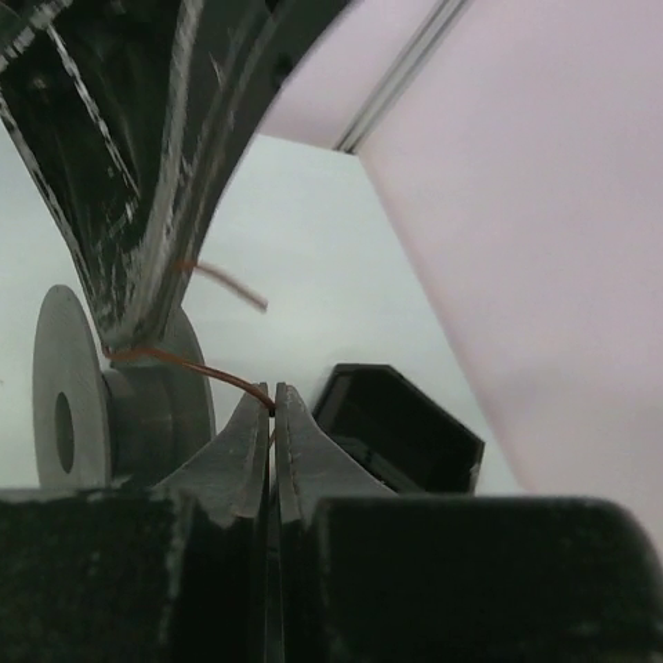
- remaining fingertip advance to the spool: 9.7 cm.
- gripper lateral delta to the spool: Left by 10.2 cm.
